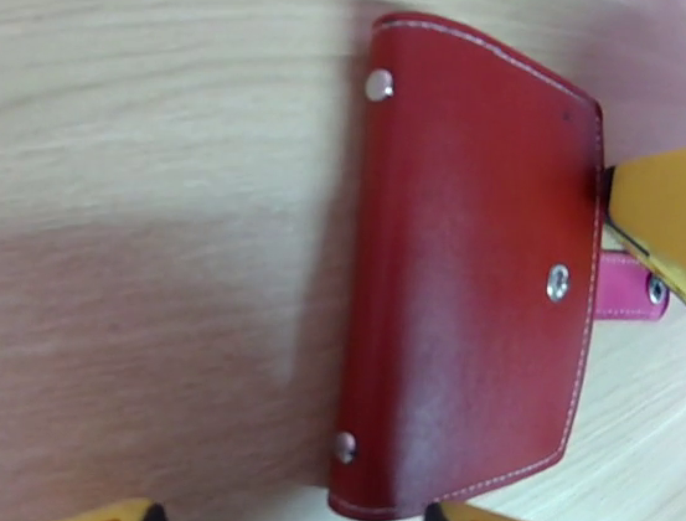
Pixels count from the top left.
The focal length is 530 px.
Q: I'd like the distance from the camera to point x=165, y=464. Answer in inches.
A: Roughly 3.8in.
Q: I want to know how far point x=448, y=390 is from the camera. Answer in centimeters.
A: Close to 10.8cm.
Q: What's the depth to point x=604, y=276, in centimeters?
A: Around 13.9cm.
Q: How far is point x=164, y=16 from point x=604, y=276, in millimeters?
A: approx 133mm
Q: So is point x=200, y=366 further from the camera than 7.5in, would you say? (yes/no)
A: No.
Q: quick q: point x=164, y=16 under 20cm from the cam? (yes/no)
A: Yes.
